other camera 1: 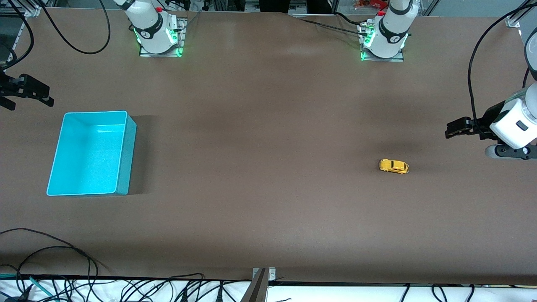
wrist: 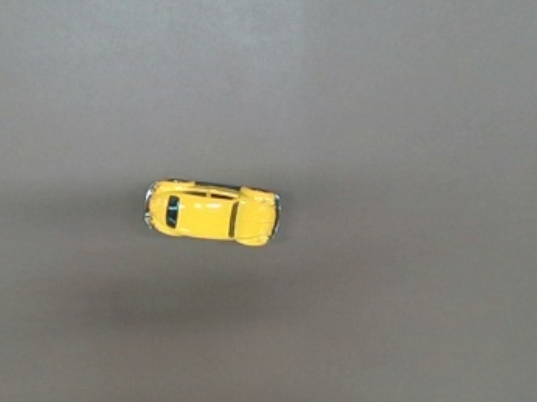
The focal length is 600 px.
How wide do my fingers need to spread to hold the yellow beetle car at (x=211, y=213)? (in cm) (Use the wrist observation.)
I'd put it at 4.4 centimeters.
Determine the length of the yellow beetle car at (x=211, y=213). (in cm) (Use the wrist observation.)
It comes to about 11.2 centimeters.
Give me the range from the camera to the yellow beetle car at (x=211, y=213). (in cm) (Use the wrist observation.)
That's 48.6 centimeters.
